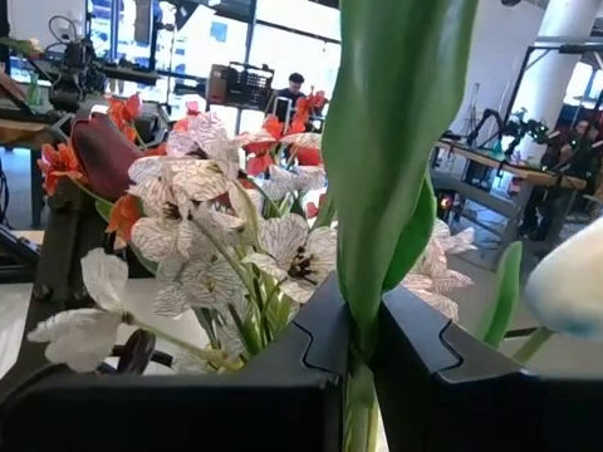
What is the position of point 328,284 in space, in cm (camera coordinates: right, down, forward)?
(0.6, 1.3, 9.5)

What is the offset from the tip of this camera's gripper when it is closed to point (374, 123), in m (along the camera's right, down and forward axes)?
(-0.004, -0.036, -0.037)

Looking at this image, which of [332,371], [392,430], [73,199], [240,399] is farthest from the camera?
[73,199]

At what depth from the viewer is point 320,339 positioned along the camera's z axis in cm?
6.8

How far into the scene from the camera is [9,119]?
139.9 cm

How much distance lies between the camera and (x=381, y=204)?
77mm

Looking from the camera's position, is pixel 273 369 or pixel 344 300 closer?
pixel 273 369

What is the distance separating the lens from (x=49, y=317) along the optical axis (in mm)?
267

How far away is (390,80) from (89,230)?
10.41 inches

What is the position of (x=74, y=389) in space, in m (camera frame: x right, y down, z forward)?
(-0.019, 0.013, 0.035)

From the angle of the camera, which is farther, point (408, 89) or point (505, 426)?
point (408, 89)

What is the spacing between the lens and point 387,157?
73 millimetres

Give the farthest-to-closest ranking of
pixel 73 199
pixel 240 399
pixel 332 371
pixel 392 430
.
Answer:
pixel 73 199, pixel 392 430, pixel 332 371, pixel 240 399

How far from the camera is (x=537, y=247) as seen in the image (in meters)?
3.35

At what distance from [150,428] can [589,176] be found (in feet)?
13.79

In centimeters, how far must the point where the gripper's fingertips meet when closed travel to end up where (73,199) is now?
23.3

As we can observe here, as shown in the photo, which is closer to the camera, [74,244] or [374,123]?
[374,123]

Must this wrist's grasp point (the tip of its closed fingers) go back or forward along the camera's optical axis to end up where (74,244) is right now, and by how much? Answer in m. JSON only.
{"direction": "forward", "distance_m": 0.166}

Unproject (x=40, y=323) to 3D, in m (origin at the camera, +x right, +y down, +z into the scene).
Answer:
(-0.162, 0.061, 0.264)

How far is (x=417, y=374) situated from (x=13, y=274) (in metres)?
0.68

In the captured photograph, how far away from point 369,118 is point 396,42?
13 mm

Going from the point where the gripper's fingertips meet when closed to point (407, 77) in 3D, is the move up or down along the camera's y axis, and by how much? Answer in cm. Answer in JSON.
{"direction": "up", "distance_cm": 4.2}

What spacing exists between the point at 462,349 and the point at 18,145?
1630 mm

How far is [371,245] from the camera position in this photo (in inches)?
3.21

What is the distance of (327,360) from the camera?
62 mm

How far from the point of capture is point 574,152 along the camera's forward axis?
329.6 cm

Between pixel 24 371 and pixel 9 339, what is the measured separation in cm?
29.1
